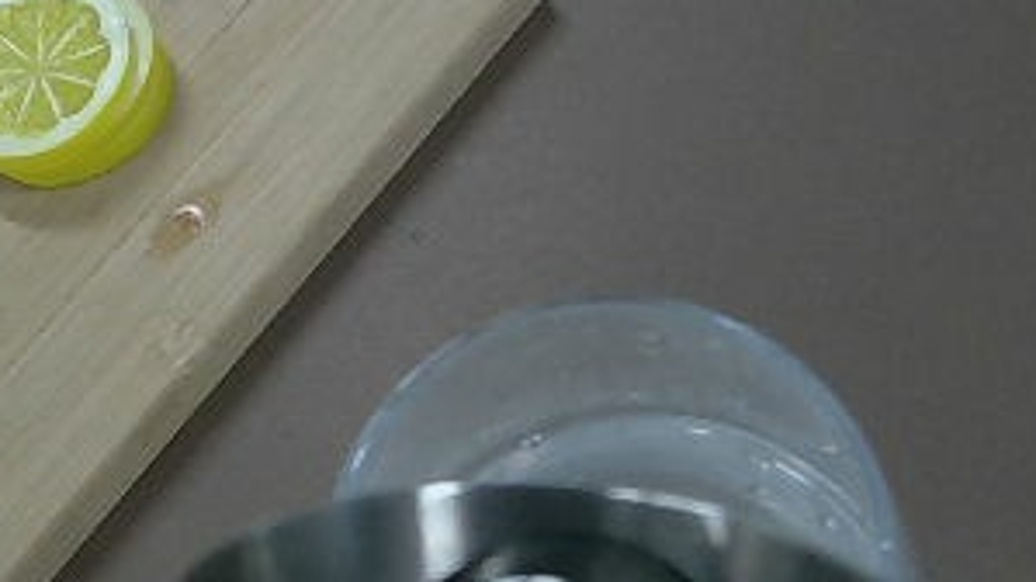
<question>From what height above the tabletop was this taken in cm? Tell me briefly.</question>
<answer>It's 36.6 centimeters up.</answer>
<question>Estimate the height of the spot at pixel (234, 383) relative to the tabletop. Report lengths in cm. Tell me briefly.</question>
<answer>It's 0.0 centimeters up.</answer>
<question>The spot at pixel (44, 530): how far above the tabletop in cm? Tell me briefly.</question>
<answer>Its height is 1.5 centimeters.</answer>
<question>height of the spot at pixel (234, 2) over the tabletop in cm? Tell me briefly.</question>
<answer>Its height is 1.5 centimeters.</answer>
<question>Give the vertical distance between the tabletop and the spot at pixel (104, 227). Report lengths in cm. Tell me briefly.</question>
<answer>It's 1.6 centimeters up.</answer>
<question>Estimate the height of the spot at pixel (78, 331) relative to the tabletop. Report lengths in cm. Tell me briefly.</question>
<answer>It's 1.6 centimeters up.</answer>
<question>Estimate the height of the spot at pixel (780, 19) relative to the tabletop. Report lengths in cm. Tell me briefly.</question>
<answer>It's 0.0 centimeters up.</answer>
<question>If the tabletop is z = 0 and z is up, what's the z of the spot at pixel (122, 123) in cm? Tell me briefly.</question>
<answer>It's 2.7 centimeters up.</answer>
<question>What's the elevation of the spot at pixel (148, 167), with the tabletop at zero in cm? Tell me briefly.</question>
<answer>It's 1.6 centimeters up.</answer>
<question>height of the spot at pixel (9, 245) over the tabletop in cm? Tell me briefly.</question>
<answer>It's 1.6 centimeters up.</answer>
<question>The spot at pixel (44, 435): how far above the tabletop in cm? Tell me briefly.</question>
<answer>Its height is 1.6 centimeters.</answer>
